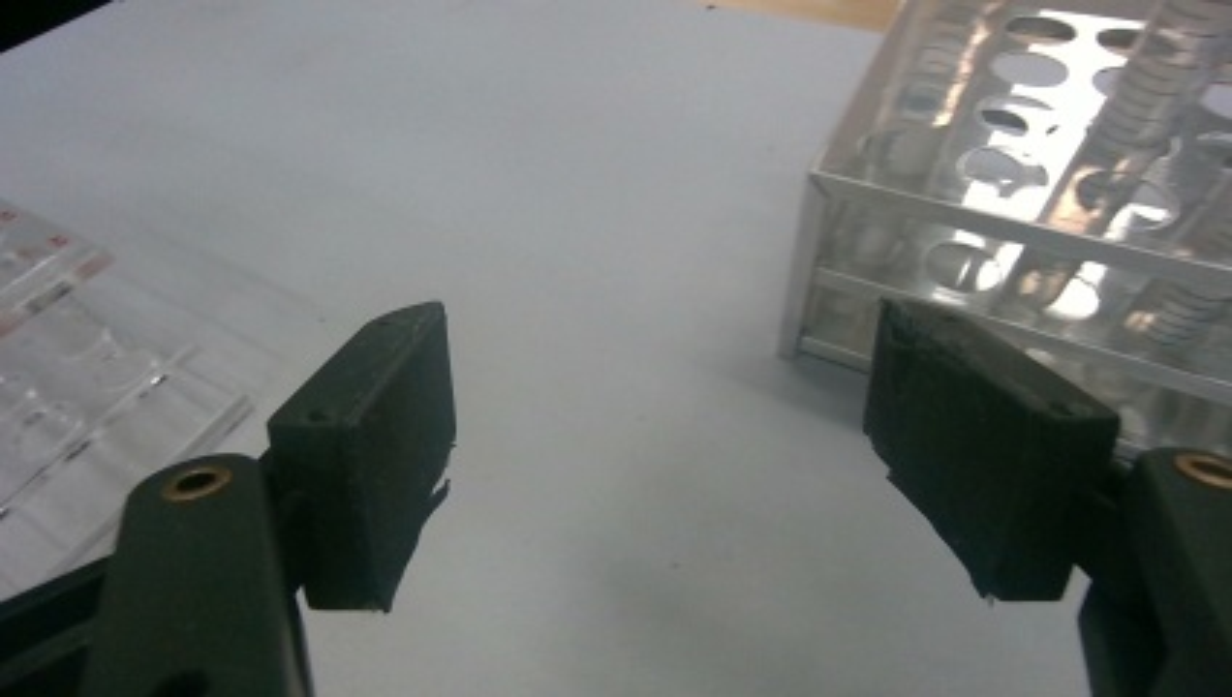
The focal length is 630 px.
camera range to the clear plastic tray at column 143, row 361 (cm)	18.3
